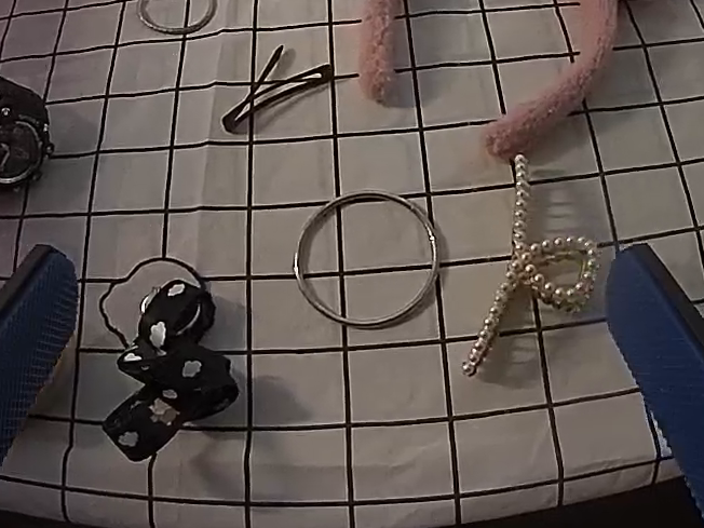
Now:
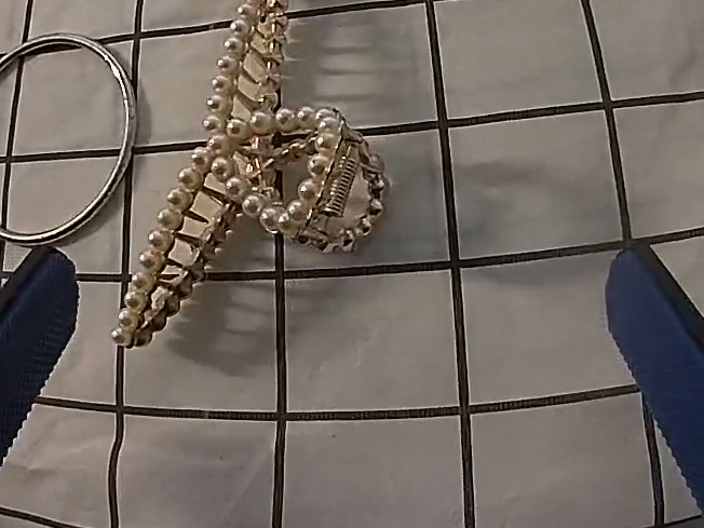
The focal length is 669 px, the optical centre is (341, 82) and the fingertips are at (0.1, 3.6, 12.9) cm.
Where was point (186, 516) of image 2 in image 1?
[503, 472]
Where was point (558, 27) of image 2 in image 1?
[669, 188]
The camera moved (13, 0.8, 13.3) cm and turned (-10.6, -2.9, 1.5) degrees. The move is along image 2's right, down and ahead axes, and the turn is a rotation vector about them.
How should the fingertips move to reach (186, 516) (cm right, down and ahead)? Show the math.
In image 1: (503, 472)
Lens distortion: too large to triangulate
Depth by eye ≈ 14.6 cm
Right of the camera ≈ -4.1 cm
Down from the camera ≈ 11.5 cm
From the fingertips = (right, down, depth) − fingertips = (-4.1, 11.5, 14.6) − (0.1, 3.6, 12.9) = (-4.2, 7.9, 1.7) cm
Between the fingers? no
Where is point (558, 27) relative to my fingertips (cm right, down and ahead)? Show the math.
In image 1: (669, 188)
Lens distortion: too large to triangulate
Depth by eye ≈ 18.7 cm
Right of the camera ≈ 6.3 cm
Down from the camera ≈ -1.6 cm
From the fingertips = (right, down, depth) − fingertips = (6.3, -1.6, 18.7) − (0.1, 3.6, 12.9) = (6.2, -5.2, 5.8) cm
Between the fingers? no
